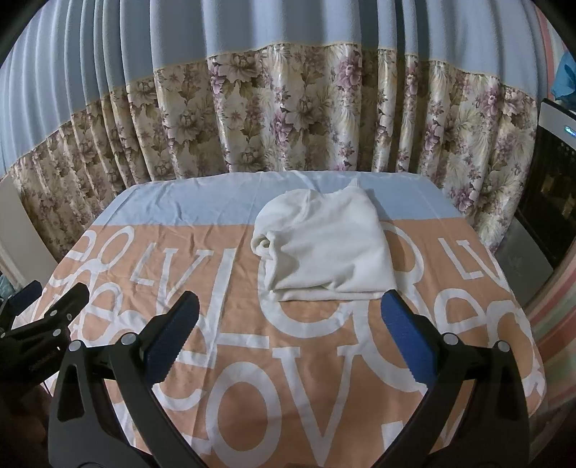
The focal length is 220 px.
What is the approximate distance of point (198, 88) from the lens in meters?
0.68

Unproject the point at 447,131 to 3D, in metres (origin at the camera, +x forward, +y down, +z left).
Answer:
(0.631, -0.378, -0.612)

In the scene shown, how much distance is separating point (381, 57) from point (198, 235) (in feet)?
2.42

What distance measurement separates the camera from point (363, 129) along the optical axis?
2.272 feet

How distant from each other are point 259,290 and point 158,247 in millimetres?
249

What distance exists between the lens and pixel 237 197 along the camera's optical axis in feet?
1.74

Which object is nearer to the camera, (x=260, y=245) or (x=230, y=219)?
(x=260, y=245)

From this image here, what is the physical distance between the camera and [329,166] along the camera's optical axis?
0.82 metres

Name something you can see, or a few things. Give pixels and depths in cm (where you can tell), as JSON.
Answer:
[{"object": "small white garment", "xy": [324, 248], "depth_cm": 31.8}, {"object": "dark appliance", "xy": [550, 179]}]

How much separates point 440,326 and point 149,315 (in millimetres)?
434

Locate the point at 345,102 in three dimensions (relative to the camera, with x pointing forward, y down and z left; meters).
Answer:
(0.600, -0.402, -0.180)

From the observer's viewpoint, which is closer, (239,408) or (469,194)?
(239,408)

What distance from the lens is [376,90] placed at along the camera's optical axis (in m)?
0.64

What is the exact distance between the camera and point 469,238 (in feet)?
1.21

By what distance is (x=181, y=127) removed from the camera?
69.8 centimetres

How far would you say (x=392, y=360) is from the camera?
0.22 meters

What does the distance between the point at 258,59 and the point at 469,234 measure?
2.719ft

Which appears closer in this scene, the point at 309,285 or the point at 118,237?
the point at 309,285
